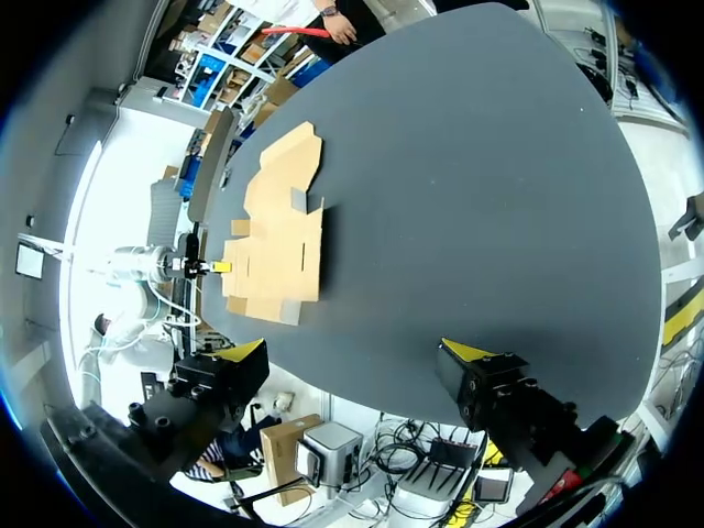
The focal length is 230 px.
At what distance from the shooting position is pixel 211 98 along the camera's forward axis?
240.1 centimetres

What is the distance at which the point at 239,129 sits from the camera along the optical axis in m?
2.594

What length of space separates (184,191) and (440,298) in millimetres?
2691

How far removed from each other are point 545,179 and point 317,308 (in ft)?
1.050

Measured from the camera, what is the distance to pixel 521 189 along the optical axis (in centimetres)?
16.9

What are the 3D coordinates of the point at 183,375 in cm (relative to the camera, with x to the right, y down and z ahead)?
(-6.6, 4.2, 6.3)

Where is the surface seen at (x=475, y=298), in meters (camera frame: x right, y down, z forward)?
(0.110, 0.031, 0.190)

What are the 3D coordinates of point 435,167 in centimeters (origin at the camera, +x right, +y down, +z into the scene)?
(9.0, -10.8, 23.3)

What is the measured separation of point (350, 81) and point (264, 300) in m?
0.472

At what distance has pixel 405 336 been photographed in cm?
23.0

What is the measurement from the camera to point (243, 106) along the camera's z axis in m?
2.589

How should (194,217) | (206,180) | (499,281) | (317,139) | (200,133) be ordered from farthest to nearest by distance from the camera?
(200,133) → (206,180) → (194,217) → (317,139) → (499,281)

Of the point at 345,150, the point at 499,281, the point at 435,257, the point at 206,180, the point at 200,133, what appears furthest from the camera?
the point at 200,133

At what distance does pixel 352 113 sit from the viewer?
13.47 inches

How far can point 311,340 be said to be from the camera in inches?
12.63

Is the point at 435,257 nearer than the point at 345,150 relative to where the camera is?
Yes

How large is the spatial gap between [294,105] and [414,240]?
0.551m

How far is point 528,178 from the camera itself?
0.538 feet

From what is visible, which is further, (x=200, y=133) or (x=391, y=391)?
(x=200, y=133)

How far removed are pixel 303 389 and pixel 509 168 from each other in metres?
1.638

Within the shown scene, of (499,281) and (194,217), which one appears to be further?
(194,217)

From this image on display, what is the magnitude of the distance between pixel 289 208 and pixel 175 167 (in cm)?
355.3

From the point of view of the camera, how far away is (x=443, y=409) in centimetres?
18.7
